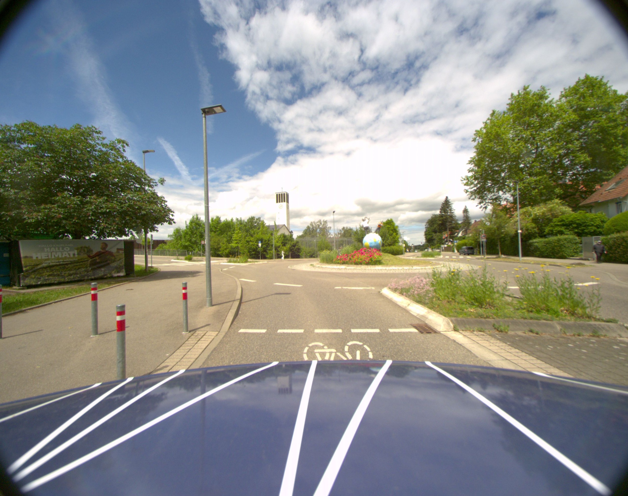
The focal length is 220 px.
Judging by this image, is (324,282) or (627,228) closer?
(324,282)

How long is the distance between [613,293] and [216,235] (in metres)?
50.3

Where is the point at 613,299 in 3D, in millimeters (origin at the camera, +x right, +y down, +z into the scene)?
(8814, 1447, 6517)

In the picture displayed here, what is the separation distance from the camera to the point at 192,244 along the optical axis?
45.4m

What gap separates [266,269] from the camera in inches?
764

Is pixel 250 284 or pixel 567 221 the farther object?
pixel 567 221

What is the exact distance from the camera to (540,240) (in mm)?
25785

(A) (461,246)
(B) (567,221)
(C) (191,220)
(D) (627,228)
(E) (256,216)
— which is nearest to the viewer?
(D) (627,228)

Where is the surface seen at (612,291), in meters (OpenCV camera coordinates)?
(10.42, 1.44, 7.74)

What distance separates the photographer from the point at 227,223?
48.4m

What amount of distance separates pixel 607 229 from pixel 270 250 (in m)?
37.4

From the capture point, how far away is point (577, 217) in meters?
22.2

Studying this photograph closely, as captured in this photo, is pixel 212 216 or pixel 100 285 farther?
pixel 212 216

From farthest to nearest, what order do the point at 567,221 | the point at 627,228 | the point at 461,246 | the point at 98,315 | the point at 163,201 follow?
the point at 461,246, the point at 567,221, the point at 627,228, the point at 163,201, the point at 98,315

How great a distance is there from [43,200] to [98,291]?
198 inches

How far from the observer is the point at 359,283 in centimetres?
1005

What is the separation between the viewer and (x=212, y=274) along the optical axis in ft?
48.4

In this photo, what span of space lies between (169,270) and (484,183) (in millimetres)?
45171

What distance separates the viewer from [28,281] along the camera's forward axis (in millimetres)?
8863

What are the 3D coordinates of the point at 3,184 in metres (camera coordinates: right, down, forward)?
(-13.94, -2.95, 9.85)

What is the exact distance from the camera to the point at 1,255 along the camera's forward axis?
949cm

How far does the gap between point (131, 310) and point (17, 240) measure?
10.1m

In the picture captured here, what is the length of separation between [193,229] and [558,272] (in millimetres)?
52113
